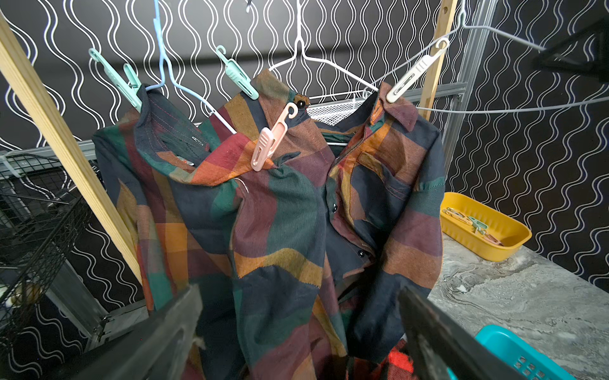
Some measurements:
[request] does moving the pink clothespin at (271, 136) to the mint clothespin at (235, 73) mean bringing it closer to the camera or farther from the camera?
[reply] farther
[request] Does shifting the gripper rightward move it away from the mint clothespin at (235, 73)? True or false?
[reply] true
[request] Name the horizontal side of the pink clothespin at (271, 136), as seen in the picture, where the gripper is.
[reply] right
